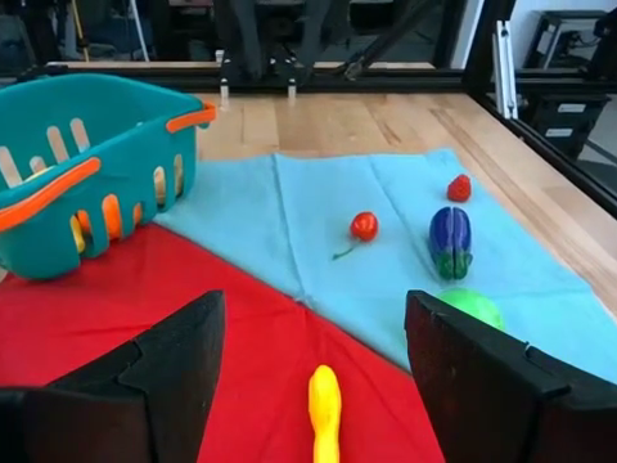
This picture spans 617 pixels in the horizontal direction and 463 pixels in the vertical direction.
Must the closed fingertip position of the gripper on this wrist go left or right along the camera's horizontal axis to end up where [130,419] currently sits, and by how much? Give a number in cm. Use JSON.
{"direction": "left", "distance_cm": 2.4}

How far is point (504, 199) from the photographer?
0.45 metres

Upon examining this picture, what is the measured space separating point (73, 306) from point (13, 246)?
2.23 inches

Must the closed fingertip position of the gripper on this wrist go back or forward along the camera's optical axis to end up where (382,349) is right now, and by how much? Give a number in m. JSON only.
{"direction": "forward", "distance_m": 0.162}

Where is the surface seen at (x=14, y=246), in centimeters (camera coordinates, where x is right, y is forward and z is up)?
(-19.8, 26.4, -1.0)

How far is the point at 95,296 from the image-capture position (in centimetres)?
29.0

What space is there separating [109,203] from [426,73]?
60.5 cm

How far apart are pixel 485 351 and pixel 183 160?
13.36 inches

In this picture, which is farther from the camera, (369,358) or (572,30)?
(572,30)

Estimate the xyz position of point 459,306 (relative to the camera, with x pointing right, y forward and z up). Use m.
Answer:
(0.091, 0.260, -0.046)

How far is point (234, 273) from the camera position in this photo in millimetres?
320

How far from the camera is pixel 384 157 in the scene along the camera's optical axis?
49.8 cm

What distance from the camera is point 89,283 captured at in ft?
0.98

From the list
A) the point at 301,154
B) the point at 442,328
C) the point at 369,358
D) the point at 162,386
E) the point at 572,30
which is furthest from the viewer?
the point at 572,30

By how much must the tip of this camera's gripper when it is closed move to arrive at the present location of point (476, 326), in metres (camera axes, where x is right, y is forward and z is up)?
(0.031, -0.025, 0.001)

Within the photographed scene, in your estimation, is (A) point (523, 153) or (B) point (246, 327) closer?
(B) point (246, 327)

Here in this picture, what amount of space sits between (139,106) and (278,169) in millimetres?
158

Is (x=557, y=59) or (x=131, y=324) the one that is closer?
(x=131, y=324)

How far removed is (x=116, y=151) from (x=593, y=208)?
458 mm

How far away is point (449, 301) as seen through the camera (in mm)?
265

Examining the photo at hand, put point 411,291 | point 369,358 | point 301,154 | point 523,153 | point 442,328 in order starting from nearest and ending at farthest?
point 442,328, point 411,291, point 369,358, point 301,154, point 523,153

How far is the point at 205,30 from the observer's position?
35.47 inches

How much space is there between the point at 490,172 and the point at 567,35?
330.7 cm

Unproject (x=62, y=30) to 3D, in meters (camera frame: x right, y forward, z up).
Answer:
(-1.289, 2.080, 1.055)

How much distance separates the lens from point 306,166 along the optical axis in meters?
0.47

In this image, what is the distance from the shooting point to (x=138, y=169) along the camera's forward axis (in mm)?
311

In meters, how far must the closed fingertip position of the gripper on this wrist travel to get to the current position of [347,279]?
0.22
